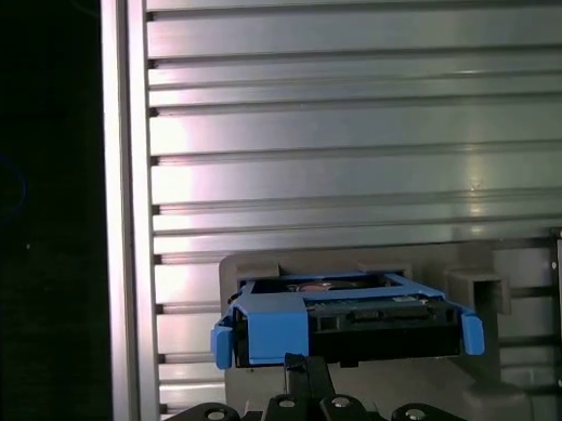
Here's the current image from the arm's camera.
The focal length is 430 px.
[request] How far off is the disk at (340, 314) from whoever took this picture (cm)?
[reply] around 19.1cm
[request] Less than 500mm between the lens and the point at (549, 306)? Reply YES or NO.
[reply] YES
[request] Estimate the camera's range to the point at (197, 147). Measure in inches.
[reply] around 13.7in
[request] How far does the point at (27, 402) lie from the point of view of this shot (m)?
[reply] around 1.143m
